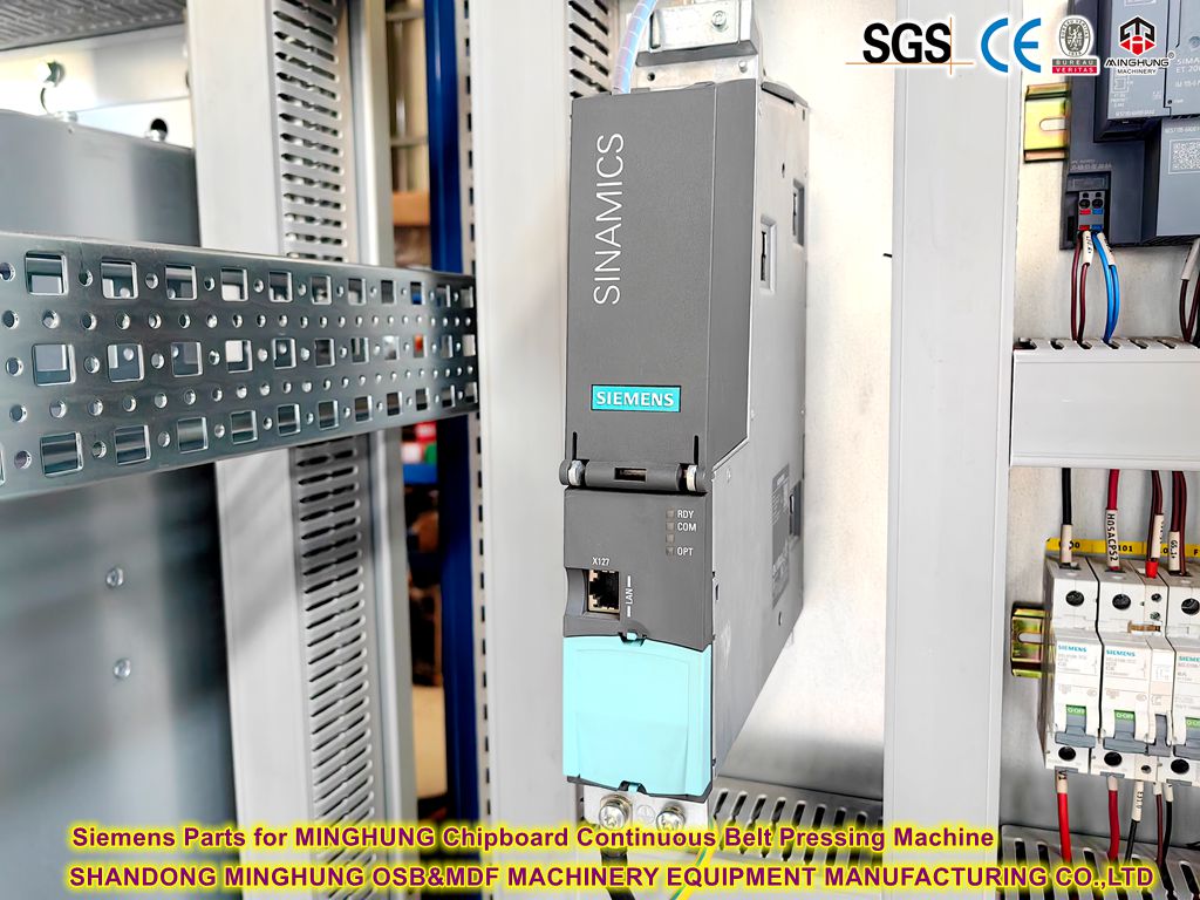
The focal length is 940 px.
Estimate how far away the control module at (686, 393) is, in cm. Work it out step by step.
Endpoints: (691, 86), (677, 800)
True size ≈ 29.1 cm
Size in pixels = sqrt((691 - 677)^2 + (800 - 86)^2) = 714 px
Depth = focal length * true size / size in pixels = 940 * 29.1 / 714 = 38.3 cm
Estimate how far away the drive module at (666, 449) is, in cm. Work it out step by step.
Endpoints: (694, 83), (680, 816)
True size ≈ 29.9 cm
Size in pixels = sqrt((694 - 680)^2 + (816 - 83)^2) = 733 px
Depth = focal length * true size / size in pixels = 940 * 29.9 / 733 = 38.3 cm
